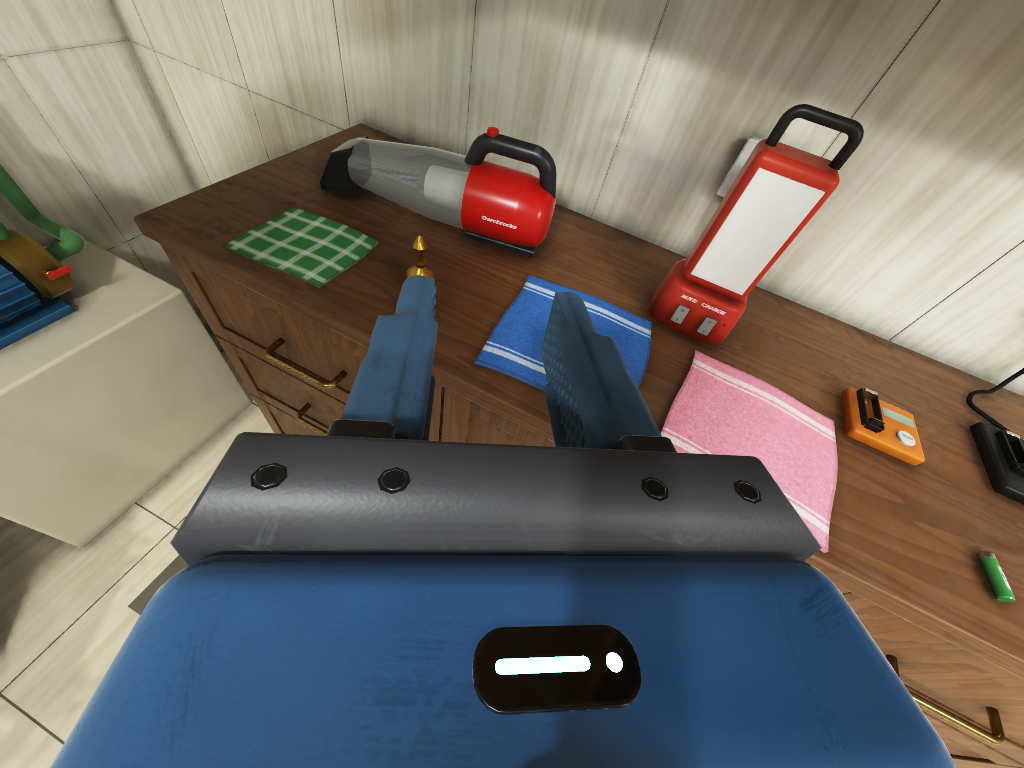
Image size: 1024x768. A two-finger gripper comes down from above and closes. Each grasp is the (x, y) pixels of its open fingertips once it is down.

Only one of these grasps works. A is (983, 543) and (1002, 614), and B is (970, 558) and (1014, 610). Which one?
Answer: A

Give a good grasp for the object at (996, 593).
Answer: [[960, 534], [1020, 622]]

